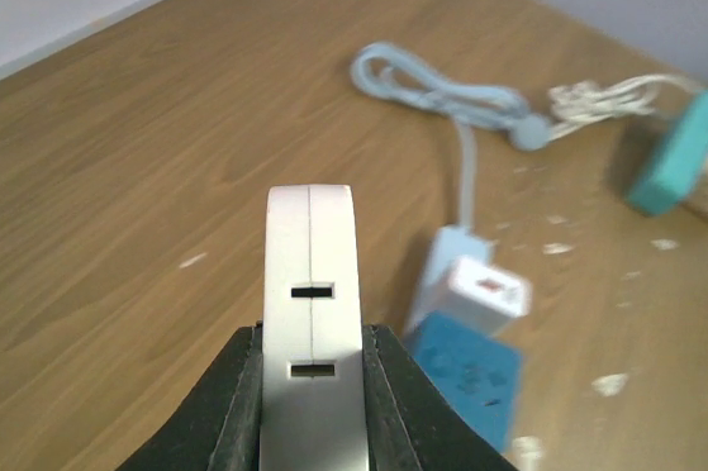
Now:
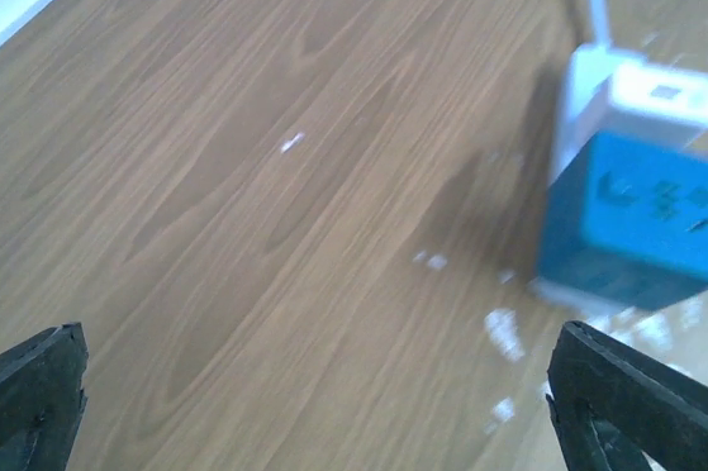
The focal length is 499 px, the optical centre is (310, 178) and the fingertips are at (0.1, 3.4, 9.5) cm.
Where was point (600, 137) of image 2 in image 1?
[434, 316]
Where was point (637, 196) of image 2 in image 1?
[451, 370]
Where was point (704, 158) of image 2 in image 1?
[506, 346]
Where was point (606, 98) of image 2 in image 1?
[447, 281]
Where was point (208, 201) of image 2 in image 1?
[102, 304]
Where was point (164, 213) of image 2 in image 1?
[56, 308]
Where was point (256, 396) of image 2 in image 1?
out of view
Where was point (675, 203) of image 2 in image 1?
[477, 381]
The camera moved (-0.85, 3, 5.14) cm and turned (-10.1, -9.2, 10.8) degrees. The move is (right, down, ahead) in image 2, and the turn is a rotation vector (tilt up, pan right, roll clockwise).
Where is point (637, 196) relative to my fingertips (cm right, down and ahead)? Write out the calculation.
Match in image 1: (451, 370)
Lens distortion: small
With the camera's turn undone = (451, 370) rotated by (10.1, 9.2, -10.8) degrees = (560, 246)
Disparity in x = 560 - 637 = -77 px
Pixels from centre = 560 - 310 = 250 px
Depth = (focal length × move right - pixels from centre × move ahead) / disparity = (499 × (-0.85) - 250 × 5.14) / (-77) = (-424.15 - 1285) / (-77) = -1709.15 / (-77) = 22.2 cm
Right of the camera = (x - centre x) × depth / focal length = (637 - 310) × 22.2 / 499 = 14.5 cm
Down from the camera = (y - centre y) × depth / focal length = (196 - 178) × 22.2 / 499 = 0.8 cm
From the fingertips = (right, down, depth) - fingertips = (14.5, 0.8, 22.2) - (0.1, 3.4, 9.5) = (14.4, -2.6, 12.7) cm
Between the fingers? no
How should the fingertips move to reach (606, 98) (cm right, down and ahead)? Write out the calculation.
Match in image 1: (447, 281)
Lens distortion: small
With the camera's turn undone = (447, 281) rotated by (10.1, 9.2, -10.8) degrees = (544, 159)
Disparity in x = 544 - 606 = -62 px
Pixels from centre = 544 - 310 = 234 px
Depth = (focal length × move right - pixels from centre × move ahead) / disparity = (499 × (-0.85) - 234 × 5.14) / (-62) = (-424.15 - 1202.76) / (-62) = -1626.91 / (-62) = 26.2 cm
Right of the camera ≈ 15.7 cm
Down from the camera ≈ -4.3 cm
From the fingertips = (right, down, depth) - fingertips = (15.7, -4.3, 26.2) - (0.1, 3.4, 9.5) = (15.6, -7.7, 16.7) cm
Between the fingers? no
